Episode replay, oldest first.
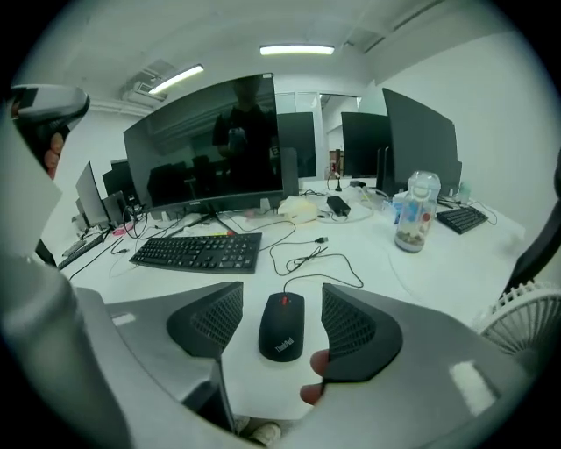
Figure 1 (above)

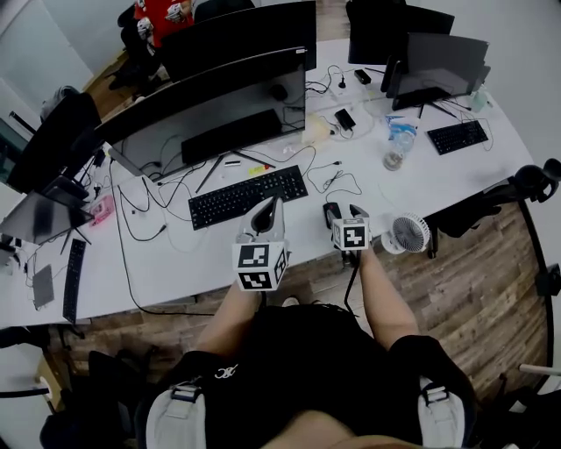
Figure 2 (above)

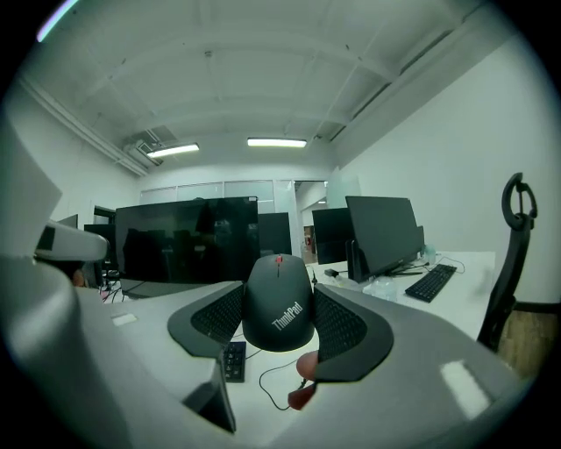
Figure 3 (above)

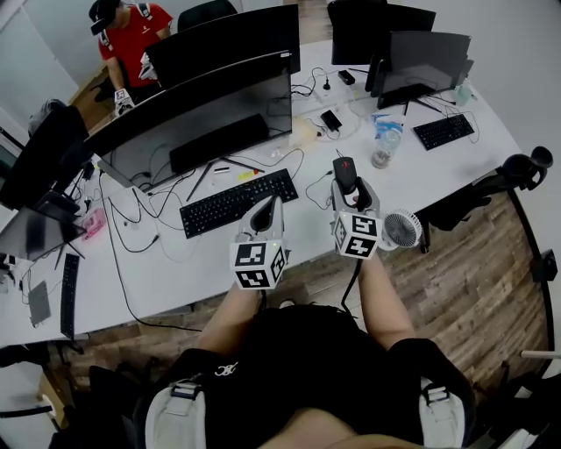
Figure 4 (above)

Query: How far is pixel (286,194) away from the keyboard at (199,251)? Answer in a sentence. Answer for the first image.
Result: The direct distance between pixel (286,194) and the keyboard at (199,251) works out to 0.373 m.
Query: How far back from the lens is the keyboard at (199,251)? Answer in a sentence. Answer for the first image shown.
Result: The distance from the camera to the keyboard at (199,251) is 0.290 m.
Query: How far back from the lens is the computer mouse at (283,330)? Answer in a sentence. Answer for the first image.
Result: Measured from the camera, the computer mouse at (283,330) is 0.118 m away.
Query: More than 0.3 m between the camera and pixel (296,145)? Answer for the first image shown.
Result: yep
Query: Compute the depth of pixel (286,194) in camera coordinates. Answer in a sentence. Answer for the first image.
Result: The camera is separated from pixel (286,194) by 0.529 m.
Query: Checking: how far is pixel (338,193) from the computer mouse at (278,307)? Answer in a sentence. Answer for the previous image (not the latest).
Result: Pixel (338,193) and the computer mouse at (278,307) sit about 2.988 m from each other.
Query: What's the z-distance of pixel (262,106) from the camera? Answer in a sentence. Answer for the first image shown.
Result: The depth of pixel (262,106) is 0.289 m.
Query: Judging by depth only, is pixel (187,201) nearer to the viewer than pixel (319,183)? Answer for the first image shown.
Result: yep
